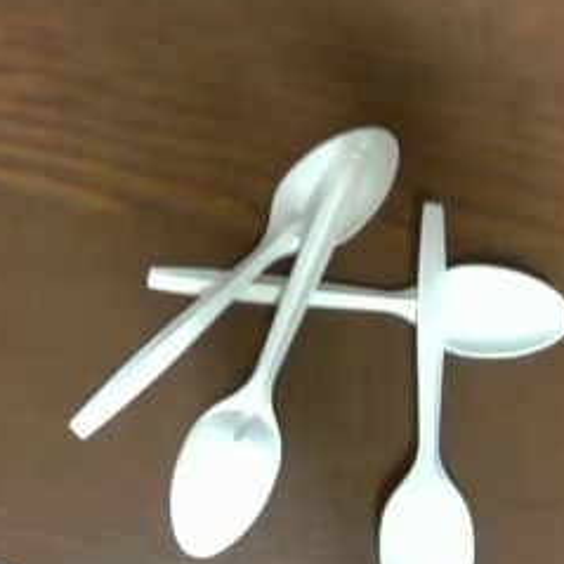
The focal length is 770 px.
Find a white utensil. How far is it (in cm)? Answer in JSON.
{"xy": [296, 204], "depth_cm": 30.9}
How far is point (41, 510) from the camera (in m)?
0.29
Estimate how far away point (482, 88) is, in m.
0.34
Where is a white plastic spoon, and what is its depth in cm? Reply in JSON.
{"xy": [232, 447], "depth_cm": 28.6}
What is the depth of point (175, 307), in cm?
30.6
